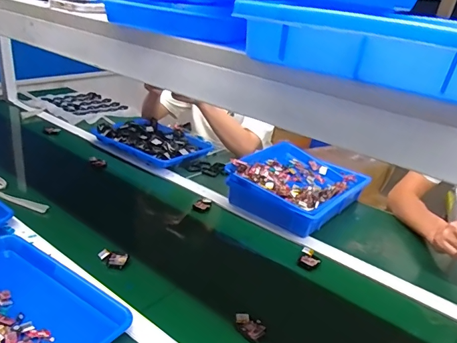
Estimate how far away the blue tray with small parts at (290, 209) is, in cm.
104.2
